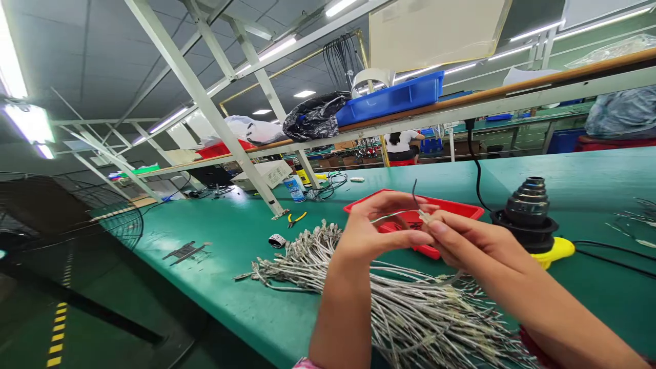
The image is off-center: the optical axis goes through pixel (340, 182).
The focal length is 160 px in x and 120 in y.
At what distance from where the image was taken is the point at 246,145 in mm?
685

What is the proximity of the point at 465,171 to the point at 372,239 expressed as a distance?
122.7 cm

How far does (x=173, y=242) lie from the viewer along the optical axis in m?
0.914

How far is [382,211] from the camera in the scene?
197 millimetres

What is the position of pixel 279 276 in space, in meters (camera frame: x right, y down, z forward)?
(-0.168, 0.341, 0.439)

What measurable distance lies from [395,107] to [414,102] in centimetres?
3.8

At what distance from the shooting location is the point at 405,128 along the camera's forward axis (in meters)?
0.382

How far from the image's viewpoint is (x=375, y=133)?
0.417 meters

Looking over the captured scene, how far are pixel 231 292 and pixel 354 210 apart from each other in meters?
0.535

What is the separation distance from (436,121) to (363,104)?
0.170 metres

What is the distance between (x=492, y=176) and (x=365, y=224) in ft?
3.379

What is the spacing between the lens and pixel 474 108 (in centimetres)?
31.0

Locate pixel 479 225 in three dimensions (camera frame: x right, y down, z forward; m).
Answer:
(0.113, 0.046, 0.131)

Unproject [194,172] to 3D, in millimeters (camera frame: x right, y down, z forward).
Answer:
(-1716, -157, 1878)

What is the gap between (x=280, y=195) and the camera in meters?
1.299

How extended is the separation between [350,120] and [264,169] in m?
1.284

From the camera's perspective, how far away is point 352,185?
1.101 metres

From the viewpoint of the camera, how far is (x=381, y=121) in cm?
38.9
